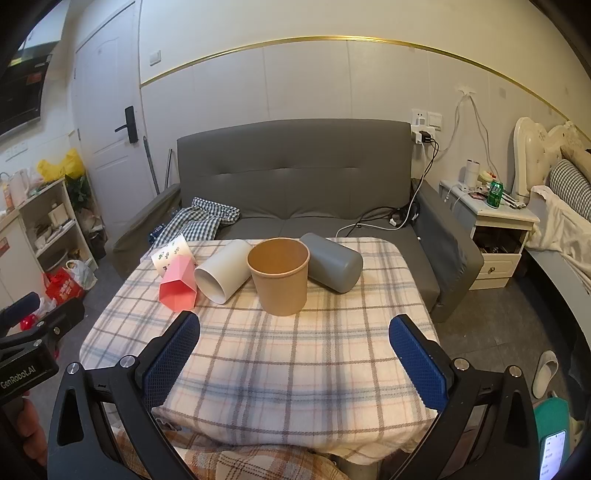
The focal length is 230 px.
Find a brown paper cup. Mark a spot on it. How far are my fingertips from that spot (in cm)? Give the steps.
Where the fingertips would meet: pixel (297, 310), depth ≈ 12.9 cm
Brown paper cup: pixel (277, 262), depth ≈ 35.3 cm
Ahead = object depth − fingertip depth = 35.3 − 12.9 = 22.4 cm
Right of the fingertips ≈ -2.8 cm
Down from the fingertips ≈ -1.5 cm
Distance = √(ahead² + right² + down²) = √(22.4² + (-2.8)² + (-1.5)²) = 22.6 cm
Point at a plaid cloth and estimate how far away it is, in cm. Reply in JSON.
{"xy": [318, 379], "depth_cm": 23.5}
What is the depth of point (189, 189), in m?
1.081
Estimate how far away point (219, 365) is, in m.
0.254
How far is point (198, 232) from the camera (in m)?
0.872
